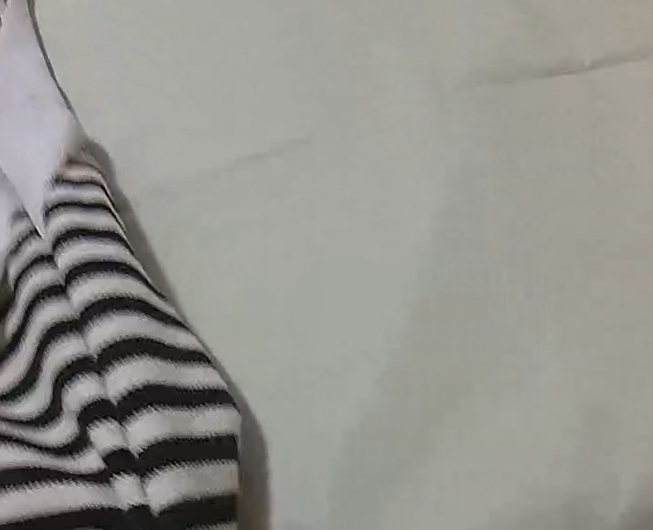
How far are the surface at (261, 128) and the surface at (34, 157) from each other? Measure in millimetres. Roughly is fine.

98 mm

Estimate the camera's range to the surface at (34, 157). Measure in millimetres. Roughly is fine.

277 mm

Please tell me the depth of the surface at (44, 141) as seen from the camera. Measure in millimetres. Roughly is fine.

285 mm

